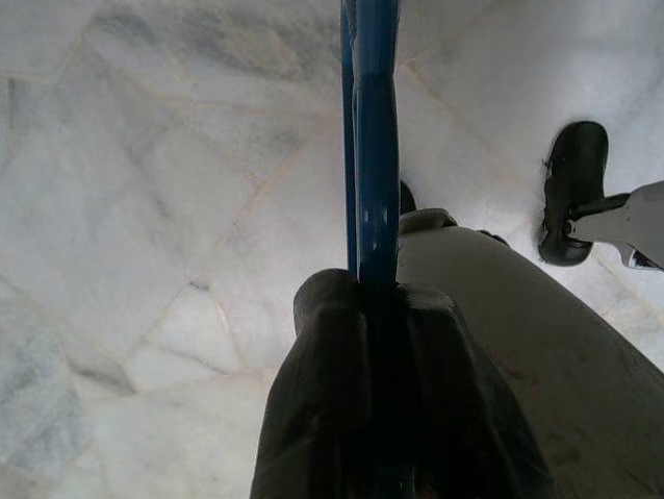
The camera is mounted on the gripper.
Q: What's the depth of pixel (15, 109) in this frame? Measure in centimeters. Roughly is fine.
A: 61 cm
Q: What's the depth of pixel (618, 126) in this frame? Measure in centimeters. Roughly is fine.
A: 54 cm
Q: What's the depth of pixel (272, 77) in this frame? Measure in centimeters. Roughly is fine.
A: 56 cm
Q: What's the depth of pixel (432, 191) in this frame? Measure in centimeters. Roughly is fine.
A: 57 cm
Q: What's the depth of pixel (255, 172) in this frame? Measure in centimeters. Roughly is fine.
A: 59 cm
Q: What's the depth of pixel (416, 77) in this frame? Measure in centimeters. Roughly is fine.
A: 54 cm
